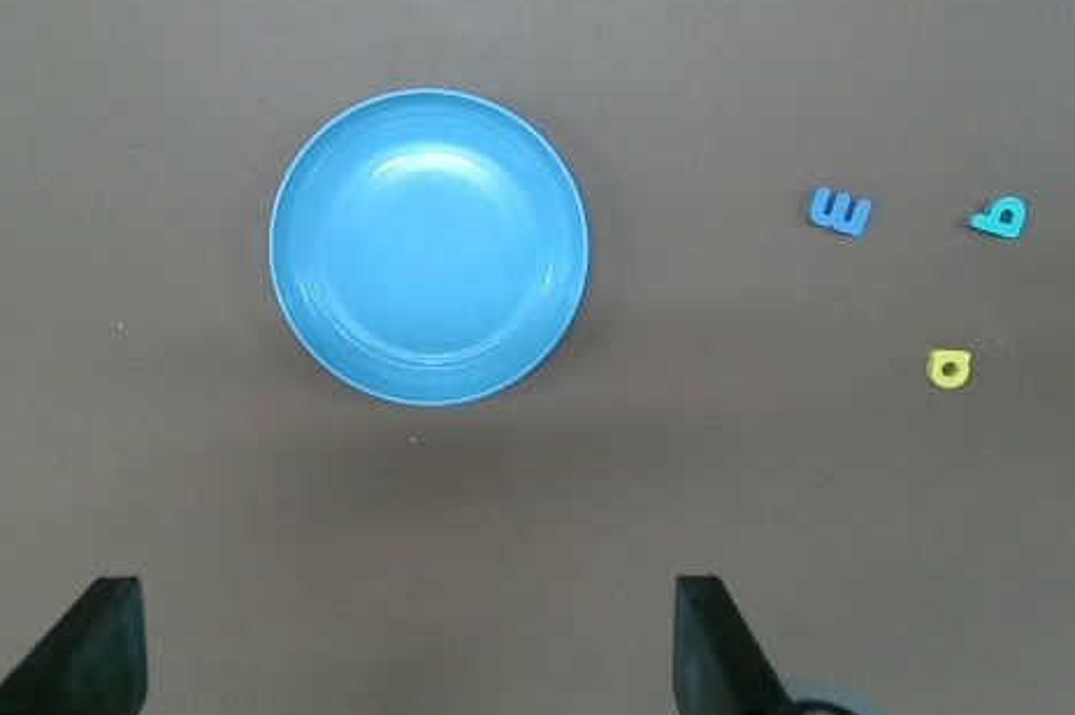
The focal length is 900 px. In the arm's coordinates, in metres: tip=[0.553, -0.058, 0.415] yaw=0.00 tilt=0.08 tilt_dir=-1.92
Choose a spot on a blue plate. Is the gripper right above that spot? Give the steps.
Blue plate: pixel (430, 247)
Going straight down, the gripper lands at: (470, 249)
Offset right in the picture ~ -0.026 m
Offset up in the picture ~ 0.002 m
Picture right, in the arm's axes = (cos(yaw), sin(yaw)) = (cos(0.00), sin(0.00)) = (1.000, 0.000)
Picture up, in the arm's axes = (-sin(yaw), cos(yaw)) = (0.000, 1.000)
Move = offset right * picture right + offset up * picture up = -0.026 * (1.000, 0.000) + 0.002 * (0.000, 1.000) = (-0.026, 0.002) m
Target = tip + move = (0.553, -0.058) + (-0.026, 0.002) = (0.527, -0.056) m
Length of the move = sqrt((-0.026)**2 + 0.002**2) = 0.026 m
Lined up (within 0.02 m)? 0.026 >= 0.02, so no
